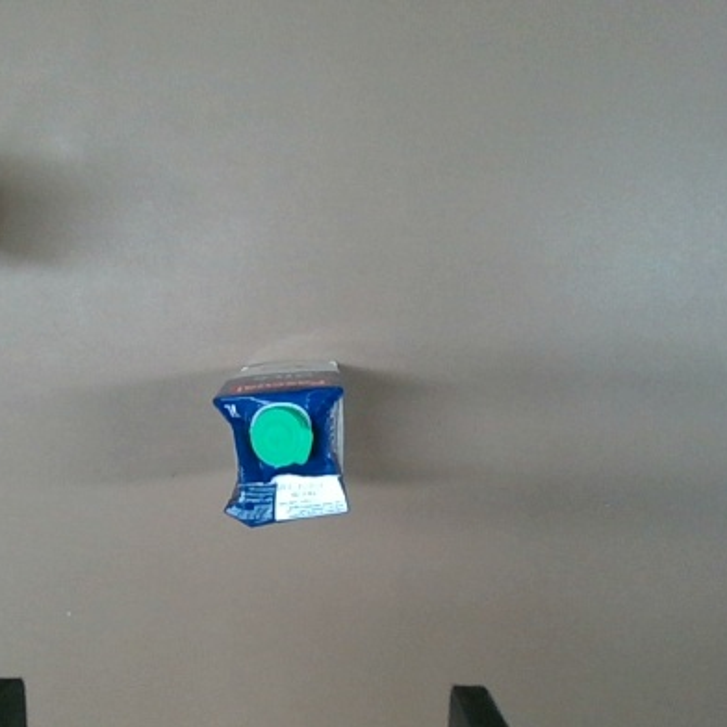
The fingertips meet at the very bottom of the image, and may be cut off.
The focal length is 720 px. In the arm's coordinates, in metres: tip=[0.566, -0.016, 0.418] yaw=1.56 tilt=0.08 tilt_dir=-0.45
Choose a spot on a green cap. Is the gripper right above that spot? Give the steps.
Green cap: at (280, 427)
Spot straight below the gripper: (279, 501)
Gap right in the picture ≈ 0.003 m
Gap up in the picture ≈ 0.040 m
Picture right, in the arm's axes = (cos(yaw), sin(yaw)) = (cos(1.56), sin(1.56)) = (0.011, 1.000)
Picture up, in the arm's axes = (-sin(yaw), cos(yaw)) = (-1.000, 0.011)
Move = gap right · picture right + gap up · picture up = 0.003 · (0.011, 1.000) + 0.040 · (-1.000, 0.011) = (-0.040, 0.003) m
Goal = tip + move = (0.566, -0.016) + (-0.040, 0.003) = (0.526, -0.013) m
Length of the move = √((-0.040)² + 0.003²) = 0.040 m
Lined up (within 0.02 m)? 0.040 ≥ 0.02, so no
